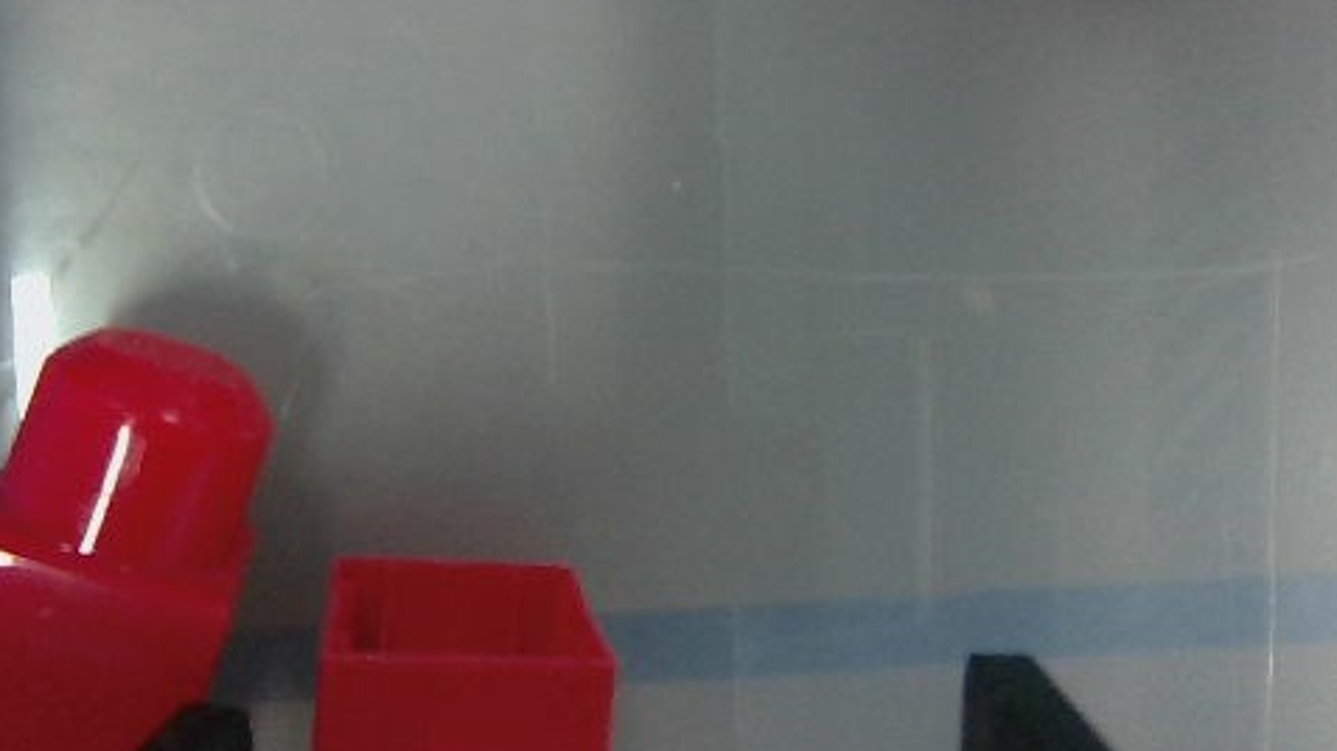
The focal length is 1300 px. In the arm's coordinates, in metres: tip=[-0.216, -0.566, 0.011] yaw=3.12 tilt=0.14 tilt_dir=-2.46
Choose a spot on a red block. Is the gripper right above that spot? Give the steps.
Red block: pixel (452, 732)
Spot straight below the gripper: (587, 698)
Error right in the image ≈ -0.018 m
Error up in the image ≈ 0.007 m (measured in the arm's xy plane; from this camera angle, the point appears below the landing spot)
Image right, in the arm's axes = (cos(yaw), sin(yaw)) = (cos(3.12), sin(3.12)) = (-1.000, 0.022)
Image up, in the arm's axes = (-sin(yaw), cos(yaw)) = (-0.022, -1.000)
Move = error right × image right + error up × image up = -0.018 × (-1.000, 0.022) + 0.007 × (-0.022, -1.000) = (0.018, -0.007) m
New position = tip + move = (-0.216, -0.566) + (0.018, -0.007) = (-0.198, -0.573) m
Distance to move = √(0.018² + (-0.007)²) = 0.019 m
Lined up (within 0.02 m)? 0.019 < 0.02, so yes
